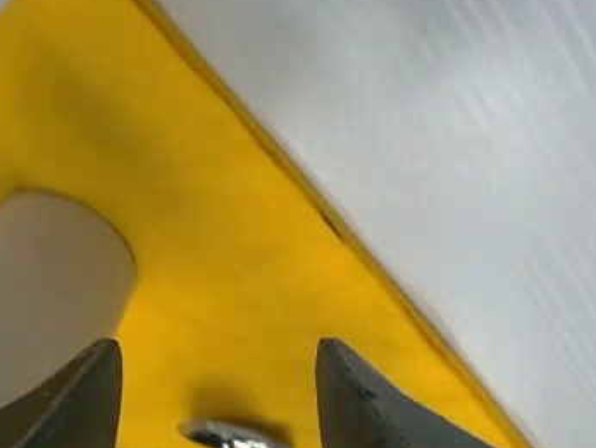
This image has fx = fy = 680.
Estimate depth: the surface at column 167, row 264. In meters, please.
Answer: ~0.242 meters.
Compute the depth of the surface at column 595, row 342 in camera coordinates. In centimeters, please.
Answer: ~21.6 centimeters.
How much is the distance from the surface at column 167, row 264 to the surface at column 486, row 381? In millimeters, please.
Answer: ~120 millimeters.
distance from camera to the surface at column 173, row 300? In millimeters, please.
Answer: ~254 millimeters.
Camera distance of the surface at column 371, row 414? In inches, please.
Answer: ~3.9 inches.
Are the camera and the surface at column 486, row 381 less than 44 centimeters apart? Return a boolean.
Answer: True
